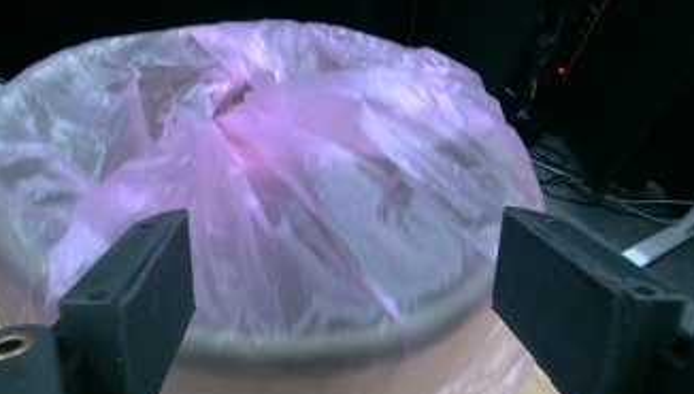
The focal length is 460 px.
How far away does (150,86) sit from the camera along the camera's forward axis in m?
0.21

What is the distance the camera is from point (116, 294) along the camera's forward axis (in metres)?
0.06

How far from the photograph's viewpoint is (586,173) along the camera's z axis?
1.76 meters

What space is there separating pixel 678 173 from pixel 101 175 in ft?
6.95

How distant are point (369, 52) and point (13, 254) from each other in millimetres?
180

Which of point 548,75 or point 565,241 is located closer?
point 565,241

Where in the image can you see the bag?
(260, 173)

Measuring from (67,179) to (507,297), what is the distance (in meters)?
0.14

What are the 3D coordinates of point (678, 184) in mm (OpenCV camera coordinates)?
(1222, -46, 1825)

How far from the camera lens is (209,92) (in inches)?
8.67

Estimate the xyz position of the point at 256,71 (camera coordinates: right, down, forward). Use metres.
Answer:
(-0.045, -0.063, 0.228)

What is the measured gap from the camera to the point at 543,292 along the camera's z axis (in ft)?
0.28

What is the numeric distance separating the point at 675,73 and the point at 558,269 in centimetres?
161.8

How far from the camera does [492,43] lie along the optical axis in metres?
1.56

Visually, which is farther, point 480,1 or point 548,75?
point 548,75

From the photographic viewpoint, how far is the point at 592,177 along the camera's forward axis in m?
1.71

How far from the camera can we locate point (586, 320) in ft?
0.25

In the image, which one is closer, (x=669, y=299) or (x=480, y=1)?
(x=669, y=299)
